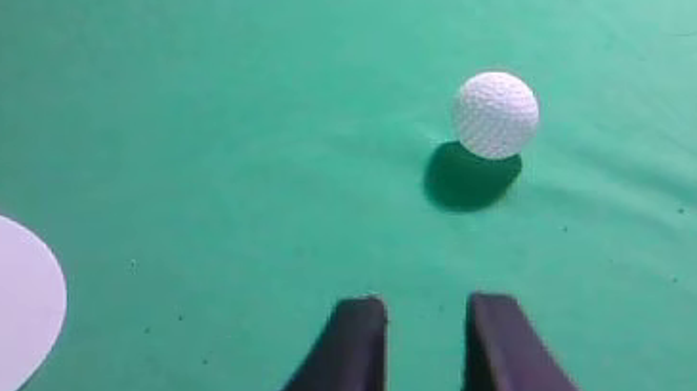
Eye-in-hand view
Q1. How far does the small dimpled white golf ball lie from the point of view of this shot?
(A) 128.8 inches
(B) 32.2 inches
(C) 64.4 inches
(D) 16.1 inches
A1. D

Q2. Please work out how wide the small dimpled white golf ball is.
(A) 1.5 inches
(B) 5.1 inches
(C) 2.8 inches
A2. A

